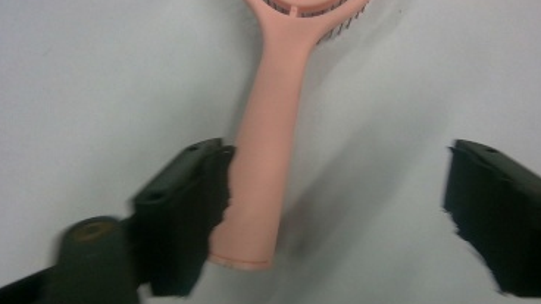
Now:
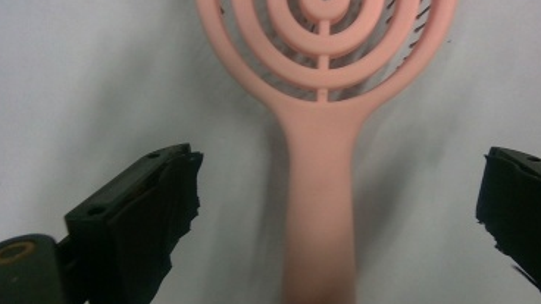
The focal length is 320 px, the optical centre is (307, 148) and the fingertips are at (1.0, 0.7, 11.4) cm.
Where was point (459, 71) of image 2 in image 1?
[405, 35]
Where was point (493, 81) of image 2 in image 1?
[429, 47]
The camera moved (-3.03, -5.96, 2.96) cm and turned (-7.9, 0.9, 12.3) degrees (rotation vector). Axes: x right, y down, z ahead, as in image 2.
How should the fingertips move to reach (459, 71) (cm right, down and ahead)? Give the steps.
In image 1: (405, 35)
Lens distortion: small
Corrected for the turn = (405, 35) rotated by (7.9, -0.9, -12.3) degrees = (373, -36)
Parallax in y = -36 - 71 = -107 px
Pixels from centre = -36 - 148 = -184 px
Depth = (focal length · move down - pixels from centre · move ahead) / parallax = (320 · (-5.96) - (-184) · 2.96) / (-107) = (-1907.2 - (-544.64)) / (-107) = -1362.56 / (-107) = 12.7 cm
Right of the camera = (x - centre x) · depth / focal length = (459 - 307) · 12.7 / 320 = 6.0 cm
Down from the camera = (y - centre y) · depth / focal length = (71 - 148) · 12.7 / 320 = -3.1 cm
Offset = (right, down, depth) - fingertips = (6.0, -3.1, 12.7) - (1.0, 0.7, 11.4) = (5.0, -3.8, 1.3) cm
If I closed now, would that point be between the fingertips? no
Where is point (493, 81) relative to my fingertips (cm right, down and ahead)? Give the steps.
In image 1: (429, 47)
Lens distortion: small
Corrected for the turn = (429, 47) rotated by (7.9, -0.9, -12.3) degrees = (400, -28)
Parallax in y = -28 - 81 = -109 px
Pixels from centre = -28 - 148 = -176 px
Depth = (focal length · move down - pixels from centre · move ahead) / parallax = (320 · (-5.96) - (-176) · 2.96) / (-109) = (-1907.2 - (-520.96)) / (-109) = -1386.24 / (-109) = 12.7 cm
Right of the camera = (x - centre x) · depth / focal length = (493 - 307) · 12.7 / 320 = 7.4 cm
Down from the camera = (y - centre y) · depth / focal length = (81 - 148) · 12.7 / 320 = -2.7 cm
Offset = (right, down, depth) - fingertips = (7.4, -2.7, 12.7) - (1.0, 0.7, 11.4) = (6.4, -3.4, 1.3) cm
If I closed now, would that point be between the fingertips? no
